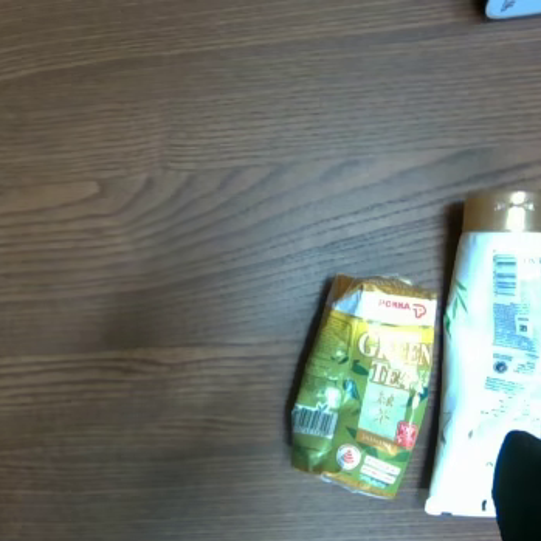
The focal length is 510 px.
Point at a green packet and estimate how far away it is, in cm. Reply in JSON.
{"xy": [360, 408], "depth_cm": 31.0}
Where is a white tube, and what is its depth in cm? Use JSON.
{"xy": [496, 317], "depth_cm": 30.5}
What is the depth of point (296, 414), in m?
0.326
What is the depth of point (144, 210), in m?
0.363
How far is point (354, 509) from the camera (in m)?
0.344
